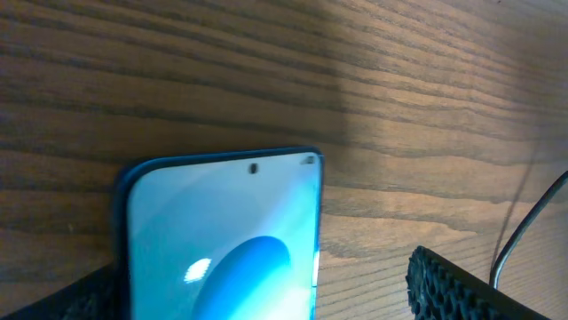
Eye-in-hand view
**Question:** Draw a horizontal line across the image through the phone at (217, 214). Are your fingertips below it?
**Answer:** yes

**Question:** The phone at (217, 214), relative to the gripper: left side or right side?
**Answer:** left

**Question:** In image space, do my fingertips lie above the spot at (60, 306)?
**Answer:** yes

